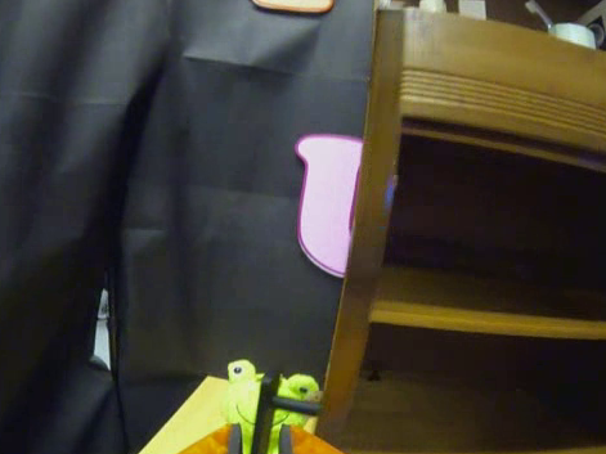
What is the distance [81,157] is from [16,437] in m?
0.537

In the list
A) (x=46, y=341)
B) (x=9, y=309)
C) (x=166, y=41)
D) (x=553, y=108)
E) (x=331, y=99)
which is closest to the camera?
(x=553, y=108)

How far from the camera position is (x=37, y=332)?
495mm

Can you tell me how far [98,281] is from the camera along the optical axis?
63.7cm

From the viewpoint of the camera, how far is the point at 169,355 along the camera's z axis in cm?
79.2

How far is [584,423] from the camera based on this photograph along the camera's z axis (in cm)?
56.7

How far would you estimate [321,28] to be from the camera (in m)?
0.775

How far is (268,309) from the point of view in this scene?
841 mm

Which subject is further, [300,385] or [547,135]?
[300,385]

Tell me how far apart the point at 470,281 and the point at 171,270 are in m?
0.544

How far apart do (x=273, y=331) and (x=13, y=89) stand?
70.7 centimetres

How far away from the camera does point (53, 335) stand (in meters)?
0.536

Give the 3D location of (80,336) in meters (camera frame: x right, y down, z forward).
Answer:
(-0.393, 0.220, 0.631)

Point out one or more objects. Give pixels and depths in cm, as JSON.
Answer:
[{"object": "green frog plush", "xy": [245, 390], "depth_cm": 55.3}]

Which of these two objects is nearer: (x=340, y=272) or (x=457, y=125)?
(x=457, y=125)

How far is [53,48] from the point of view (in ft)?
1.426

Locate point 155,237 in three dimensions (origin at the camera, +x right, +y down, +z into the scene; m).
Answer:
(-0.268, 0.020, 0.712)

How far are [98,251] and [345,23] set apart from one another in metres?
0.705
